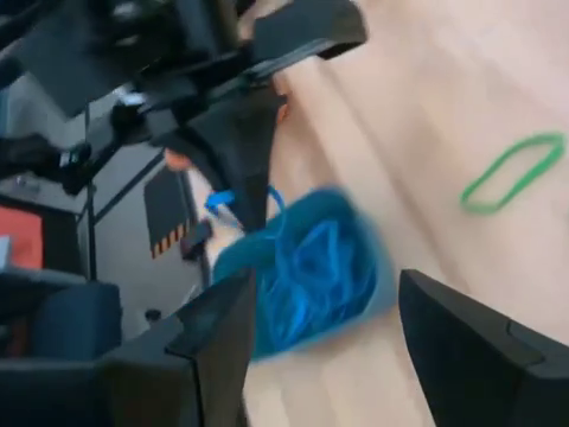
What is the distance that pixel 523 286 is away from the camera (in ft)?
0.821

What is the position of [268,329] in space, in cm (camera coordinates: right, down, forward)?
(-1.5, 10.7, 35.4)

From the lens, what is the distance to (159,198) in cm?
204.9

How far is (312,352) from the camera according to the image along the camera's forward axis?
33.4 centimetres

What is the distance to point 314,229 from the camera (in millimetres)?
325

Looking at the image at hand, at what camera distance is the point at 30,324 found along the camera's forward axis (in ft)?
4.342

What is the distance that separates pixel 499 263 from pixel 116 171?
2.499 metres

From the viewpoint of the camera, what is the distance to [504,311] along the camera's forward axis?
25.3 cm

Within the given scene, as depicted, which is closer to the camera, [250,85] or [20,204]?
[250,85]

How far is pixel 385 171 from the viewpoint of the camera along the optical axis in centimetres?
33.7

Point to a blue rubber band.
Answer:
(219, 201)

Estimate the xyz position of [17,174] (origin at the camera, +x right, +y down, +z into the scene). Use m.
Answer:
(-0.440, -0.063, 0.641)

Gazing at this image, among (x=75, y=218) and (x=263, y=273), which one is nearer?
(x=263, y=273)

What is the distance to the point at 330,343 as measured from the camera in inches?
12.85

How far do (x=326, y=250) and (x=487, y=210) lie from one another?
0.124 metres

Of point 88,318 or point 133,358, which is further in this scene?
point 88,318

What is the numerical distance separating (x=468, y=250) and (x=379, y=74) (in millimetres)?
190

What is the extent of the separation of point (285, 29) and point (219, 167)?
3.47 inches
